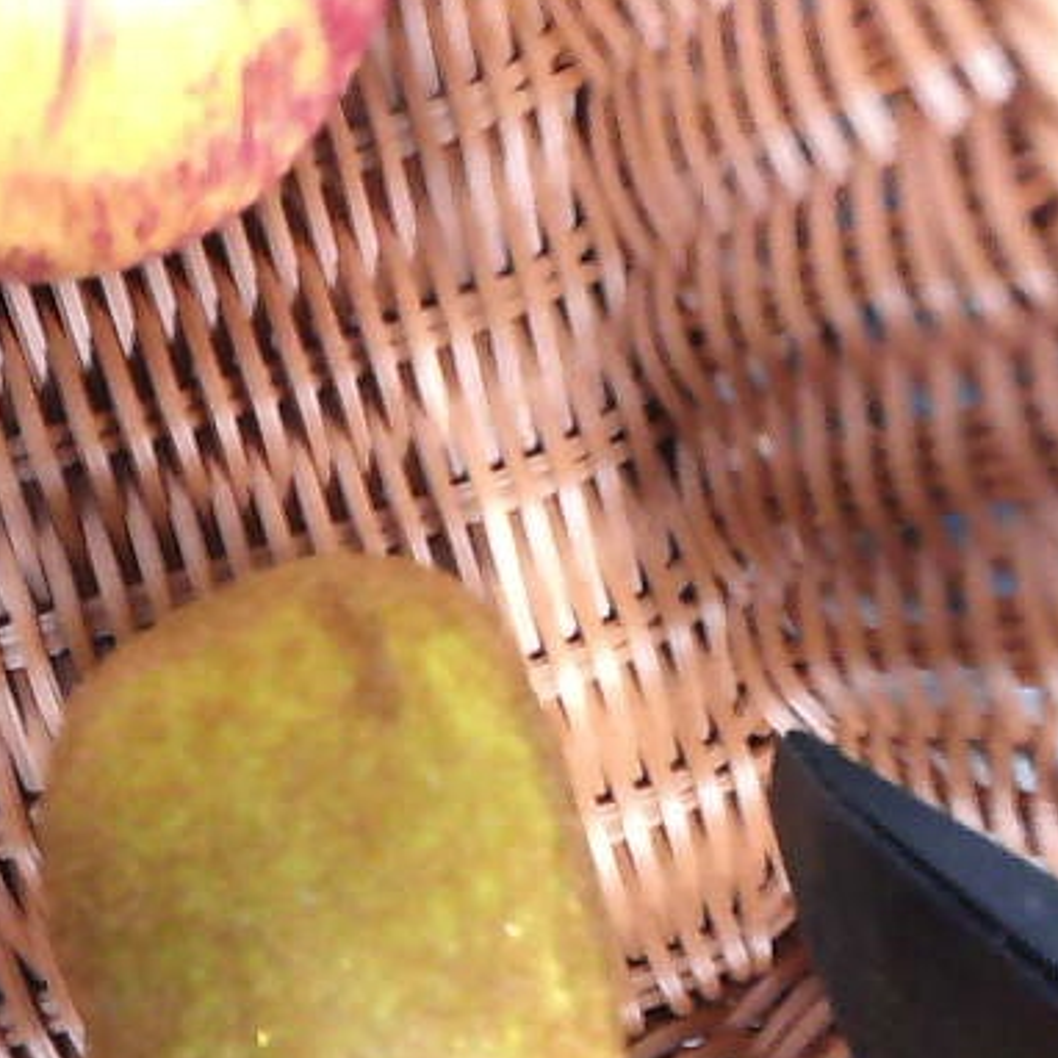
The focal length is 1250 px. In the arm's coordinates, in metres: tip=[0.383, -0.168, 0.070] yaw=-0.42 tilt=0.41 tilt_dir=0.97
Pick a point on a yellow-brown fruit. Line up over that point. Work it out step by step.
Yellow-brown fruit: at (333, 871)
Where the gripper would land: (368, 775)
Offset right in the picture ≈ -0.004 m
Offset up in the picture ≈ -0.005 m
Picture right, in the arm's axes = (cos(yaw), sin(yaw)) = (cos(-0.42), sin(-0.42)) = (0.913, -0.408)
Picture up, in the arm's axes = (-sin(yaw), cos(yaw)) = (0.408, 0.913)
Move = offset right × picture right + offset up × picture up = -0.004 × (0.913, -0.408) + (-0.005) × (0.408, 0.913) = (-0.006, -0.003) m
Target = tip + move = (0.383, -0.168) + (-0.006, -0.003) = (0.377, -0.171) m
Distance to move = √((-0.006)² + (-0.003)²) = 0.007 m
Lined up already (within 0.02 m)? 0.007 < 0.02, so yes
